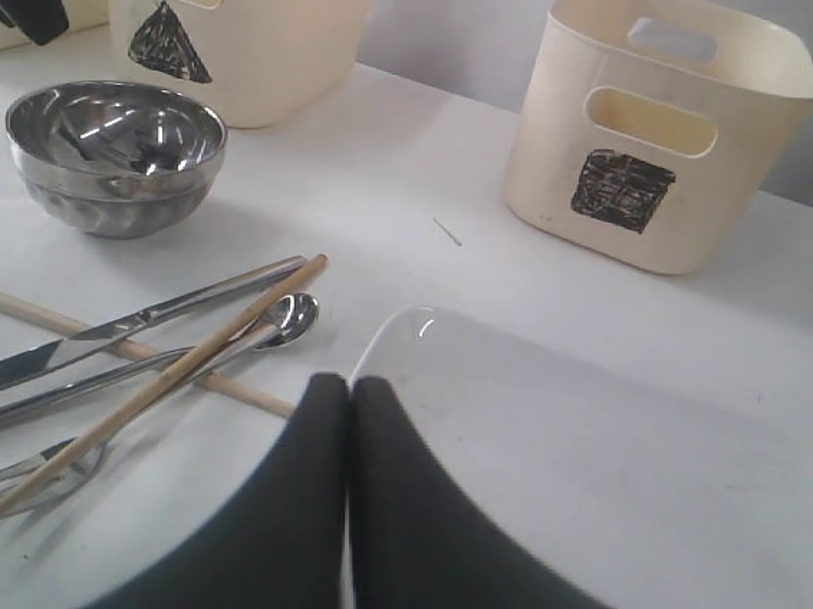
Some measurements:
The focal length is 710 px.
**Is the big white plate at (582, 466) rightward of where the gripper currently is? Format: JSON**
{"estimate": true}

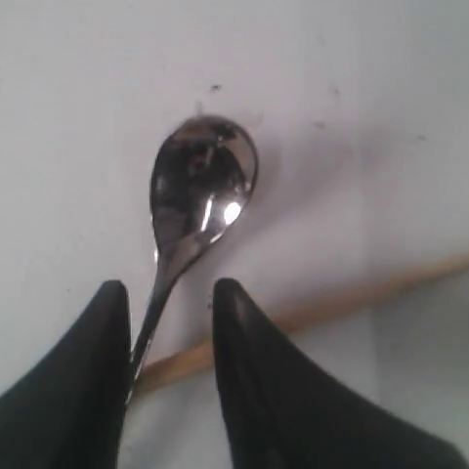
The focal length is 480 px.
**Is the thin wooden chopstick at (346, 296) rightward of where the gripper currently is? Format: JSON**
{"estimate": true}

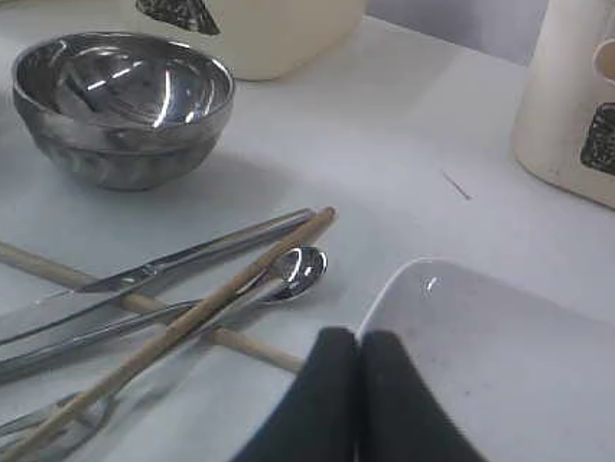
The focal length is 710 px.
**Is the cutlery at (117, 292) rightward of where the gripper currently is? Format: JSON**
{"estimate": false}

